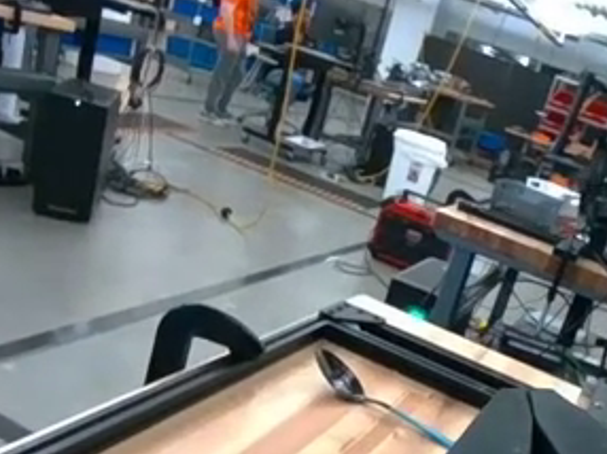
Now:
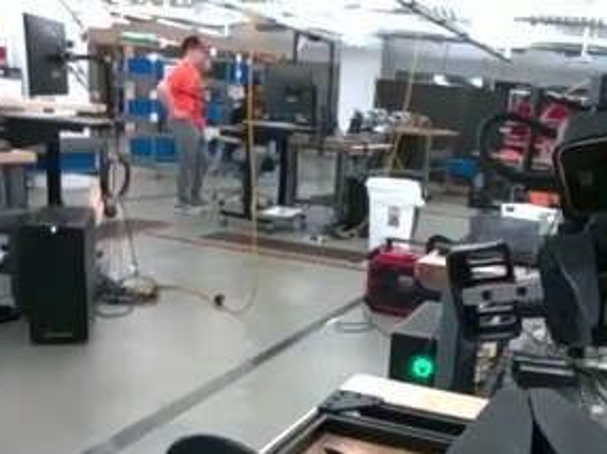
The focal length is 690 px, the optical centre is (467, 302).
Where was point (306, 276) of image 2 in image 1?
[316, 210]
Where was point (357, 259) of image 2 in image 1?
[369, 205]
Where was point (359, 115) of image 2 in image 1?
[401, 66]
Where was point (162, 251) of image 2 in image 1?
[179, 153]
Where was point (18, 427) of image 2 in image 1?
[3, 289]
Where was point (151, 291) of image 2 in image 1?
[160, 189]
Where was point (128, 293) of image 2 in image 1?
[137, 186]
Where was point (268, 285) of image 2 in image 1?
[277, 210]
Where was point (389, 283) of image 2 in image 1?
[396, 234]
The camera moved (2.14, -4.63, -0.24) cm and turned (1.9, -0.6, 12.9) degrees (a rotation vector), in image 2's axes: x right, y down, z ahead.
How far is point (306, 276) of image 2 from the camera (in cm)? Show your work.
Same point in image 1: (316, 210)
Lens distortion: small
Without the rotation = (316, 210) rotated by (-1.9, 0.6, -12.9) degrees = (310, 268)
Shift in y = 268 - 276 = -8 px, too small to triangulate
Depth by eye: about 482.8 cm
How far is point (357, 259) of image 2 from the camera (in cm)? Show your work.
Same point in image 1: (369, 205)
Lens distortion: small
Without the rotation = (369, 205) rotated by (-1.9, 0.6, -12.9) degrees = (360, 252)
Shift in y = 252 - 259 = -7 px, too small to triangulate
Depth by eye: about 527.1 cm
